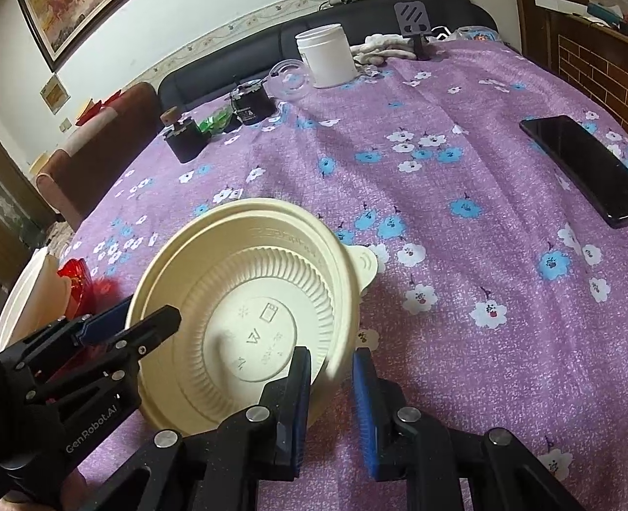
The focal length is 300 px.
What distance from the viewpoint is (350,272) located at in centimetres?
13.2

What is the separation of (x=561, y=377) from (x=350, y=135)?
1.001 feet

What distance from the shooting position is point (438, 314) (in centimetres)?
16.1

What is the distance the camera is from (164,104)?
4.831ft

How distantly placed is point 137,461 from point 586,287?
0.704 feet

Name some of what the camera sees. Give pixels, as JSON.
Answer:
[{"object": "black phone", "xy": [588, 169]}]

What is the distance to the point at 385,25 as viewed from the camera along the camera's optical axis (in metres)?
1.09

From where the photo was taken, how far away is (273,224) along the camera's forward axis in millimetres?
175

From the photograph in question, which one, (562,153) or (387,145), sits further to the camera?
(387,145)

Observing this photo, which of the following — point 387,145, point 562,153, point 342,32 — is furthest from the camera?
point 342,32

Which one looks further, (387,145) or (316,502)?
(387,145)

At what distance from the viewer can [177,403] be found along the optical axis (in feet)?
0.50

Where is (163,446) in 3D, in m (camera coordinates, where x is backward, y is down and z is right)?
(-0.059, 0.048, -0.040)

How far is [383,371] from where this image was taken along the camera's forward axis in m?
0.15

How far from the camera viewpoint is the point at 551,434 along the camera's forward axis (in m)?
0.09

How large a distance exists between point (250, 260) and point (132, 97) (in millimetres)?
1915

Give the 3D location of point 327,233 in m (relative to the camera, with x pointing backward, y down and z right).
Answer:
(-0.144, -0.010, 0.006)

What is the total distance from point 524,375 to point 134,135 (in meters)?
1.96
